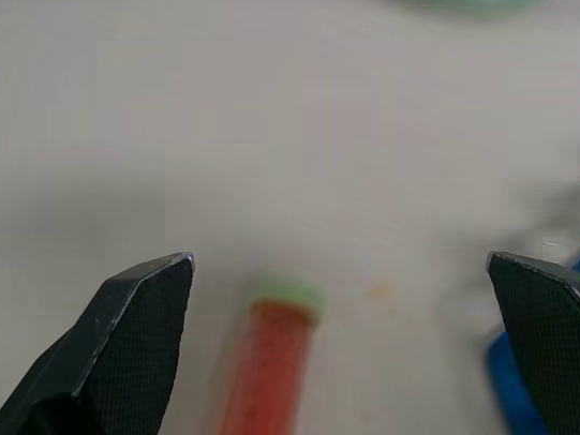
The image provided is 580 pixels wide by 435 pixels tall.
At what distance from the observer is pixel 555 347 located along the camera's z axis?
72 mm

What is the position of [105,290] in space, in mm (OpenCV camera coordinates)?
(-32, 13, 74)

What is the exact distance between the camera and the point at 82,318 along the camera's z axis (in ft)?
0.22

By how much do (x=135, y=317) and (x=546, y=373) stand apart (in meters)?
0.07

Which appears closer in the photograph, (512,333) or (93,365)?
(93,365)

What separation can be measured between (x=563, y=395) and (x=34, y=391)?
0.272 ft

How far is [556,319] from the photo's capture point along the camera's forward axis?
0.237ft

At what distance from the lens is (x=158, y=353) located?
78 mm

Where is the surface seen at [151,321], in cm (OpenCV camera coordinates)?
(-2.5, 1.9, 7.7)

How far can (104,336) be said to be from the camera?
2.46 inches

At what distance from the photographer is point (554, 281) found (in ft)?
0.24

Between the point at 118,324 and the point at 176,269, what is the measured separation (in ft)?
0.09

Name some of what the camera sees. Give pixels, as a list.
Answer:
- red tube (265, 385)

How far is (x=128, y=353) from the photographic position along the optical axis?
0.07 metres

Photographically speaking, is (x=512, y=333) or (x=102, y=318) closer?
(x=102, y=318)

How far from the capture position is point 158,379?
78 mm
